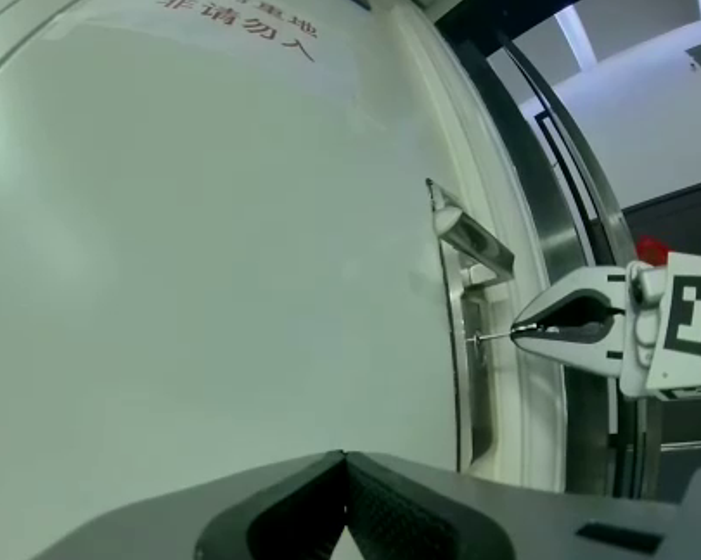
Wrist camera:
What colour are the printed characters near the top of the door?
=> The printed characters are red.
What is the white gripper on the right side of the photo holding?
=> A small key
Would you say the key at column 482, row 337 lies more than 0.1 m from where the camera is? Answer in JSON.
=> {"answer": true}
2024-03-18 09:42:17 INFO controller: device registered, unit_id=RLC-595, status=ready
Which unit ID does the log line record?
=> The log line records the unit ID RLC-595.
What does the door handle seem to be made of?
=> Shiny metal
